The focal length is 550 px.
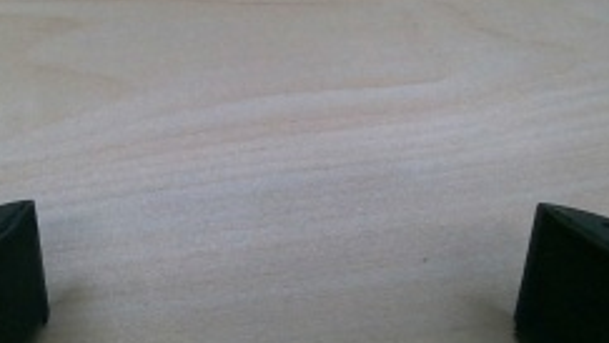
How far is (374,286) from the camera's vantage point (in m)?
0.103

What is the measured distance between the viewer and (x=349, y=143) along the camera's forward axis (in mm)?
119

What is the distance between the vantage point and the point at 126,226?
0.340 feet

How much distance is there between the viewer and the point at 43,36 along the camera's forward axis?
0.413ft

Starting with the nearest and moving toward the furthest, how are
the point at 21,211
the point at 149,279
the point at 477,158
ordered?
the point at 21,211 → the point at 149,279 → the point at 477,158

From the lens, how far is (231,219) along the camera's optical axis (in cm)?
10.7

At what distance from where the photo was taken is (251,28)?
0.133 meters

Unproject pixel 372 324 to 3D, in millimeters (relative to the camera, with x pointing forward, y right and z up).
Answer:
(99, 12, -28)

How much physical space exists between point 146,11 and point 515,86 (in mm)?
89

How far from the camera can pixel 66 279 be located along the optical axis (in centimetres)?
9.7

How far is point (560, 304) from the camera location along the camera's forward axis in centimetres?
8.5

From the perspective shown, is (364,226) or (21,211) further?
(364,226)

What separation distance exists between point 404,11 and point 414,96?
0.086 feet

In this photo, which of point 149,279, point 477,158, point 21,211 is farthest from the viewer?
point 477,158

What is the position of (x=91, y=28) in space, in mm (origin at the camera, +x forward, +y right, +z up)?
(128, -52, 35)

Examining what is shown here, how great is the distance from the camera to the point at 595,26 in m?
0.144

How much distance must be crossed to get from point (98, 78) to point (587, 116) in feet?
0.359

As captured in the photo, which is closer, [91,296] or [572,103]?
[91,296]

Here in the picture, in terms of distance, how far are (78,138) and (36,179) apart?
0.012m

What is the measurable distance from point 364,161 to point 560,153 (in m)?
0.042

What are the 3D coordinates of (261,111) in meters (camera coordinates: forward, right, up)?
(0.121, -0.010, 0.013)

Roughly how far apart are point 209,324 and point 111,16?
0.081 metres
